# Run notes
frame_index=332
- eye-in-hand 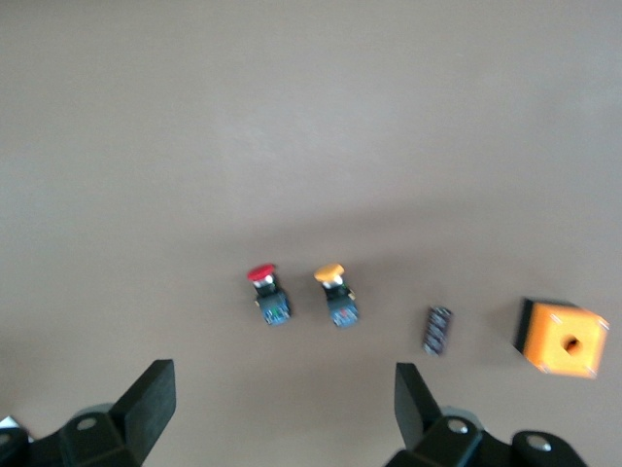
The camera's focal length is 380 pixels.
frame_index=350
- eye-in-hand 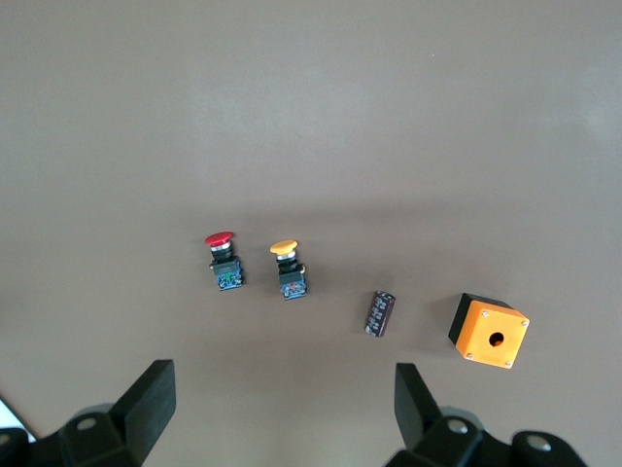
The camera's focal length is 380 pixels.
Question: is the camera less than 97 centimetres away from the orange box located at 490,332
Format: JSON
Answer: {"answer": true}

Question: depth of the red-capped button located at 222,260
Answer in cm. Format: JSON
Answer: {"answer_cm": 53.0}

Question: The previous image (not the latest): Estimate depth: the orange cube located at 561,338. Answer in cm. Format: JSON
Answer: {"answer_cm": 47.2}

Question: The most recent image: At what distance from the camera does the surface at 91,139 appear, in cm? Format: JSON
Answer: {"answer_cm": 51.4}

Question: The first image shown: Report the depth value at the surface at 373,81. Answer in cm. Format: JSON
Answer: {"answer_cm": 48.1}

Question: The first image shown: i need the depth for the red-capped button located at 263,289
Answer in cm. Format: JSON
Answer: {"answer_cm": 50.5}

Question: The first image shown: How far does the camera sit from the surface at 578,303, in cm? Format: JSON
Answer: {"answer_cm": 52.7}

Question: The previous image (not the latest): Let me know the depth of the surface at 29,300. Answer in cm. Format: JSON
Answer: {"answer_cm": 53.7}

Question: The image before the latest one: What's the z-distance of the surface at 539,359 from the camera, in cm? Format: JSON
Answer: {"answer_cm": 47.9}

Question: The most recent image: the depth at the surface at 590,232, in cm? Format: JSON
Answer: {"answer_cm": 54.8}

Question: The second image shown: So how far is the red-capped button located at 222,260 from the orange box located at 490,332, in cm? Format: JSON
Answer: {"answer_cm": 38.3}

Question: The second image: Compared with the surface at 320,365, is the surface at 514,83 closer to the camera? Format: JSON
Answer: {"answer": true}

